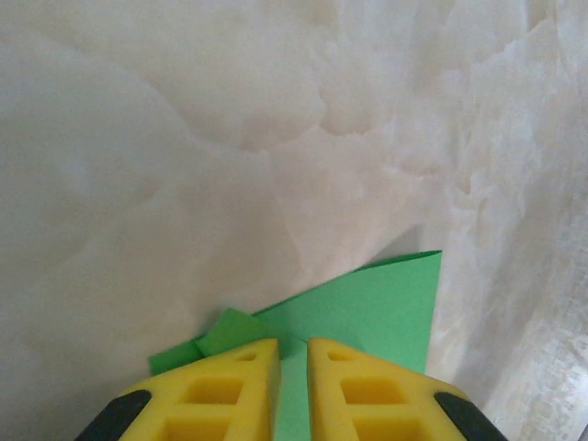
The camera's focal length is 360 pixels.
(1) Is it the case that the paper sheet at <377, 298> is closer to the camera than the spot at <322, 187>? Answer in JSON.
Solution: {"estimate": false}
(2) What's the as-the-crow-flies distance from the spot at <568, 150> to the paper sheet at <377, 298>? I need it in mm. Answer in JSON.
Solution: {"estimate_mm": 186}
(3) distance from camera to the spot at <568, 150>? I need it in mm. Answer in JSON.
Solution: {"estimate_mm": 216}
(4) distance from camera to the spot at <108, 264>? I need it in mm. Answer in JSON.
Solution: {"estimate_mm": 65}
